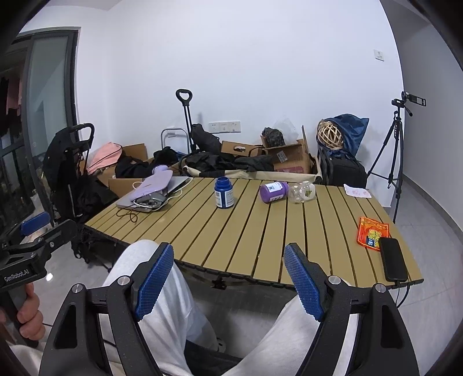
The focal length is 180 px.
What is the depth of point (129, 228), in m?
0.54
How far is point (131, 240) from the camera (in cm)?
47.9
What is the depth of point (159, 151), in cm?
107.7
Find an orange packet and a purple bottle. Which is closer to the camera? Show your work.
Orange packet: pixel (372, 236), depth ~ 38.3 cm
Purple bottle: pixel (273, 191), depth ~ 59.2 cm
Comparison: 38.3 < 59.2
Answer: orange packet
